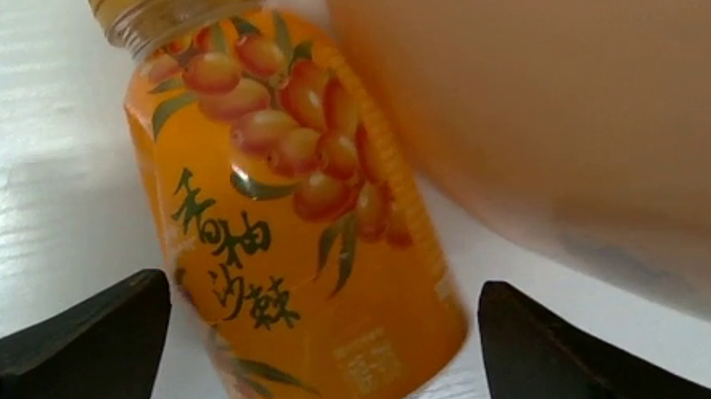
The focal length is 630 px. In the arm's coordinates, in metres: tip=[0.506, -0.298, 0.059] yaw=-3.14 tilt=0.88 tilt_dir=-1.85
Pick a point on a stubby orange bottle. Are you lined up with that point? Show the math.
Stubby orange bottle: at (293, 229)
Going straight down, the gripper lands at: (320, 290)
Error right in the picture ≈ -0.014 m
Error up in the picture ≈ 0.016 m
Picture right, in the arm's axes = (cos(yaw), sin(yaw)) = (cos(-3.14), sin(-3.14)) = (-1.000, -0.002)
Picture up, in the arm's axes = (-sin(yaw), cos(yaw)) = (0.002, -1.000)
Move = error right × picture right + error up × picture up = -0.014 × (-1.000, -0.002) + 0.016 × (0.002, -1.000) = (0.014, -0.016) m
Target = tip + move = (0.506, -0.298) + (0.014, -0.016) = (0.520, -0.314) m
Length of the move = √(0.014² + (-0.016)²) = 0.021 m
Lined up (within 0.02 m)? 0.021 ≥ 0.02, so no
